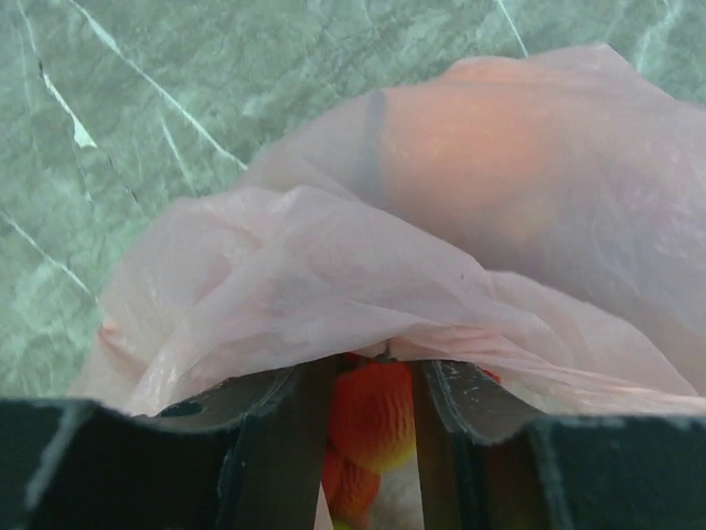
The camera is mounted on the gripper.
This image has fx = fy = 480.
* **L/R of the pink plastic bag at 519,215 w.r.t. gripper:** right
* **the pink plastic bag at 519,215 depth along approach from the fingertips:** 9.4 cm
